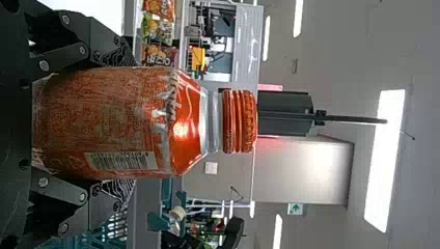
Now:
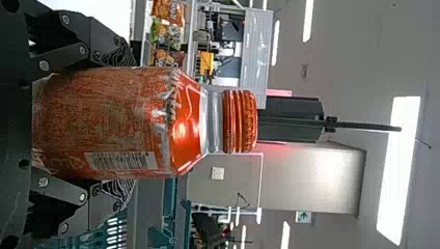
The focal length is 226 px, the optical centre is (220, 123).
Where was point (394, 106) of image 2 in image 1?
[381, 99]
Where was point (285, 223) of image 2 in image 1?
[278, 215]
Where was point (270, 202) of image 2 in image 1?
[263, 195]
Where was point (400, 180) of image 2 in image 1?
[386, 170]
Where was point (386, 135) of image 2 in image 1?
[373, 127]
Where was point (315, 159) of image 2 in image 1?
[306, 152]
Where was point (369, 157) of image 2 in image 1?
[357, 149]
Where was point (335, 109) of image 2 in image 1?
[324, 101]
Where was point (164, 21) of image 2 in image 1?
[154, 16]
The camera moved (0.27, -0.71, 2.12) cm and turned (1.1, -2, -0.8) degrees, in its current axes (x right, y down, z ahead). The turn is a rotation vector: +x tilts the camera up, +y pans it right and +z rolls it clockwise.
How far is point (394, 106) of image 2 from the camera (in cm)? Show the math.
In image 1: (381, 99)
Lens distortion: small
With the camera's turn undone = (381, 99) rotated by (-1.1, 2, 0.8) degrees = (393, 105)
Disparity in x = 393 - 394 = -1 px, too small to triangulate
Estimated depth ~ 199.1 cm
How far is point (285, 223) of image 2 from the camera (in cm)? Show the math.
In image 1: (278, 215)
Lens distortion: small
With the camera's turn undone = (278, 215) rotated by (-1.1, 2, 0.8) degrees = (286, 222)
Disparity in x = 286 - 285 = 1 px, too small to triangulate
Estimated depth ~ 424.7 cm
